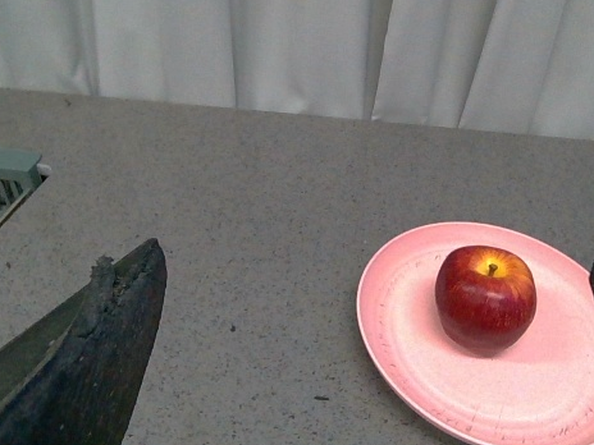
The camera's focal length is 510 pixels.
The vertical direction in the picture that takes the apple to the plate at <545, 399> is down.
The sideways direction that takes the gripper toward the apple is right.
In image coordinates, the plate at <545, 399> lies on the following side of the gripper: right.
